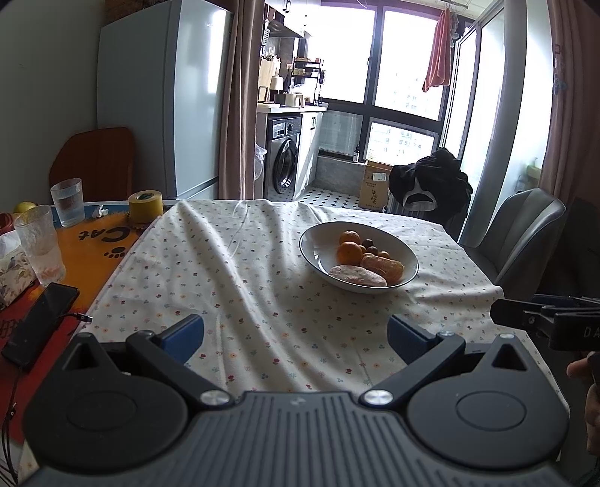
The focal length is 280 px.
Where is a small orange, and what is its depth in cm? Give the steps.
Location: (348, 254)
Endpoints: (336, 252), (362, 254)
Size in pixels = √((362 - 336)² + (254 - 252)²) = 26 px
True size ≈ 4.4 cm
Distance from the camera = focal length · true size / size in pixels = 280 · 4.4 / 26 = 47.4 cm
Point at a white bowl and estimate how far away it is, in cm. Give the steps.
Location: (319, 241)
Endpoints: (299, 243), (417, 272)
Size in pixels = √((417 - 299)² + (272 - 243)²) = 122 px
True size ≈ 20.3 cm
Distance from the camera = focal length · true size / size in pixels = 280 · 20.3 / 122 = 46.6 cm
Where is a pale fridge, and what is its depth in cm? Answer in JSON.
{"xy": [161, 56], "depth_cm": 77.6}
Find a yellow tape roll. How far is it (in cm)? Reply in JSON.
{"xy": [144, 205], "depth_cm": 53.4}
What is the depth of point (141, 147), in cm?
98.3
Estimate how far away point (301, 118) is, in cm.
214.0
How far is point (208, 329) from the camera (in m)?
0.330
